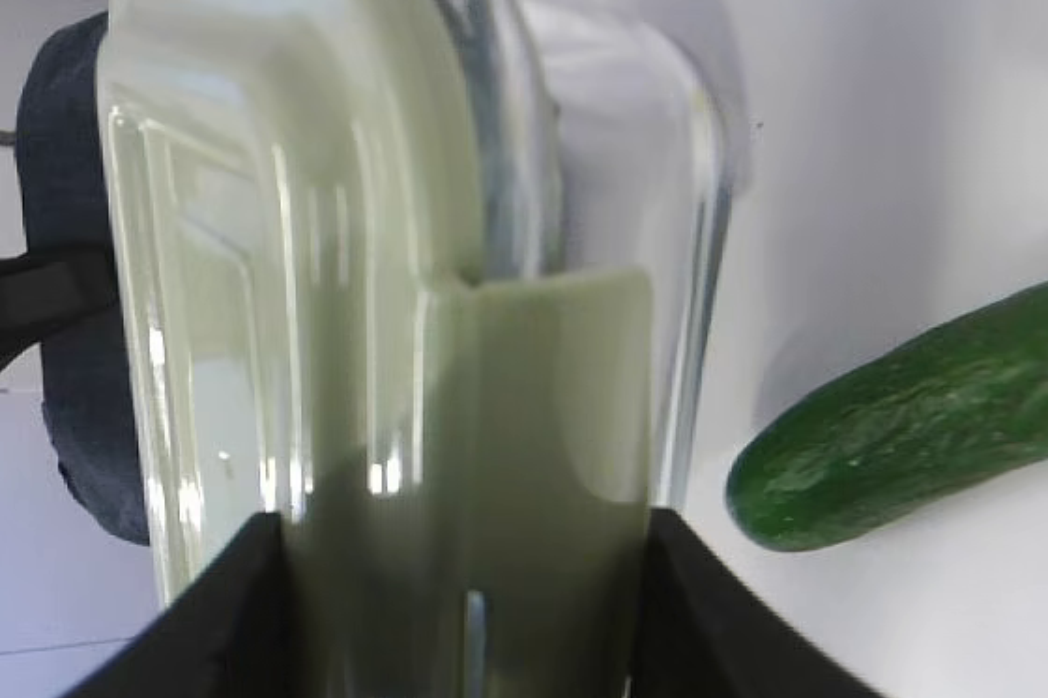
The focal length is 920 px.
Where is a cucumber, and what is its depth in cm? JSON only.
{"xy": [960, 407], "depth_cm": 23.0}
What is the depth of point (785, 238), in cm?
33.8
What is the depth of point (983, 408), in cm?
22.6
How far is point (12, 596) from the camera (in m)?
1.393
